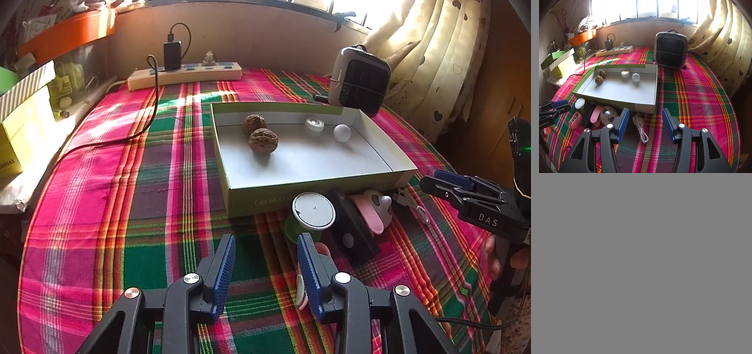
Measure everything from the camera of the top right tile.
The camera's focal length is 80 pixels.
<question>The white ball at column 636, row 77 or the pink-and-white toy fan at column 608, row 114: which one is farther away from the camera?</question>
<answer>white ball</answer>
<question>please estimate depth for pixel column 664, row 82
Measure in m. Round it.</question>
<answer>0.24</answer>
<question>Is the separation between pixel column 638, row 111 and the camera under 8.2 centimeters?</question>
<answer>No</answer>
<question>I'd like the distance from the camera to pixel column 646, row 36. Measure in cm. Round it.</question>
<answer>49</answer>
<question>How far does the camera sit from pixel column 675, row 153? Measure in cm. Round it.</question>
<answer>11</answer>
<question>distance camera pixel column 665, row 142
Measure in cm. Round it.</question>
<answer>12</answer>
